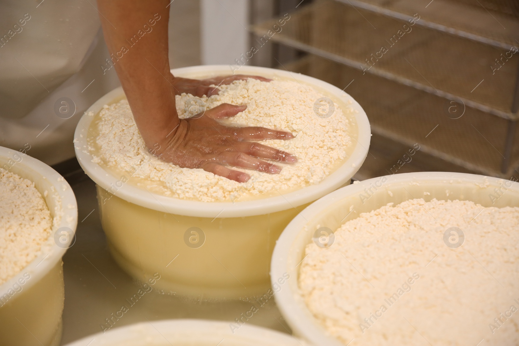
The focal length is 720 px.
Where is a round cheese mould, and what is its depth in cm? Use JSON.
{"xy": [213, 223], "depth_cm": 90.2}
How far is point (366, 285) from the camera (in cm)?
81.9
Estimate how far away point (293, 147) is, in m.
1.003
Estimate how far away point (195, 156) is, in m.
0.981
